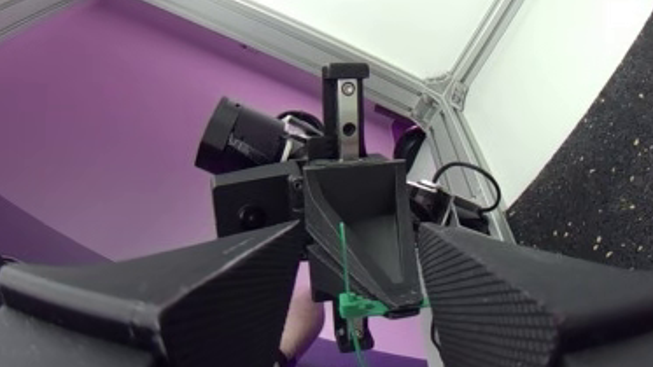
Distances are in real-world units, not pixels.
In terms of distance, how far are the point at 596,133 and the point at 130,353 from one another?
1.528 feet

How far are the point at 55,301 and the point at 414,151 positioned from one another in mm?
865

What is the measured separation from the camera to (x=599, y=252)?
32.2 cm

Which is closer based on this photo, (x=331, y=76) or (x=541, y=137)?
(x=331, y=76)

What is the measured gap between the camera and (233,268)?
3.09 inches

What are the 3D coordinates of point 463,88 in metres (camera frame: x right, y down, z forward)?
(0.273, -0.188, 0.747)

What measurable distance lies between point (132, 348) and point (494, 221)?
1.609 ft

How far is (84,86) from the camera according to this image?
1777mm

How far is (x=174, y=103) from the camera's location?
2.020 m

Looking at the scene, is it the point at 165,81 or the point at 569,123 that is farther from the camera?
the point at 165,81

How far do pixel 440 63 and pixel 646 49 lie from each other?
47.9 centimetres

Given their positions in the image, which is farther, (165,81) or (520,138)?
(165,81)

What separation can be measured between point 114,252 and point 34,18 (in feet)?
3.398

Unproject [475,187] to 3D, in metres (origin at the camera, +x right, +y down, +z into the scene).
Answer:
(0.213, 0.010, 0.547)

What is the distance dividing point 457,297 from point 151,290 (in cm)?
7.0

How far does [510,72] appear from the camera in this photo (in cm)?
61.2

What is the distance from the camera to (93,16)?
2230mm

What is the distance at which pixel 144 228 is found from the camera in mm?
1446

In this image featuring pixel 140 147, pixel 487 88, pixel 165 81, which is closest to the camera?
pixel 487 88

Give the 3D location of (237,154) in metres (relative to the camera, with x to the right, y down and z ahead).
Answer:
(-0.061, -0.019, 0.268)

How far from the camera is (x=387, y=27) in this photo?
72.7 centimetres

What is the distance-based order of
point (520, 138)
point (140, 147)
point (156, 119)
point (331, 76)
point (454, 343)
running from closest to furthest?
point (454, 343) < point (331, 76) < point (520, 138) < point (140, 147) < point (156, 119)

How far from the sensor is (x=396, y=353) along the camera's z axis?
1473 mm
